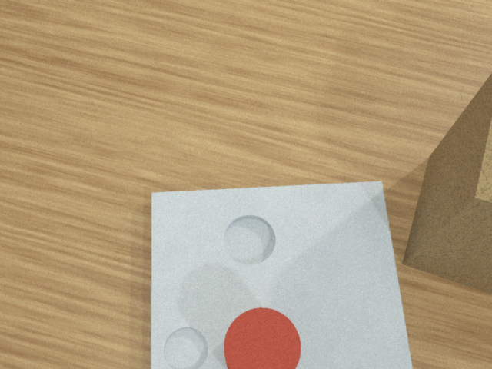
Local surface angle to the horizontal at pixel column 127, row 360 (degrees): 0
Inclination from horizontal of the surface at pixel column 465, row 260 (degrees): 90
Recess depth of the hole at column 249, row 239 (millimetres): 7
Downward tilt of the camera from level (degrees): 68
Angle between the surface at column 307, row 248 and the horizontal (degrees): 0
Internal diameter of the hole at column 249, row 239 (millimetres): 29
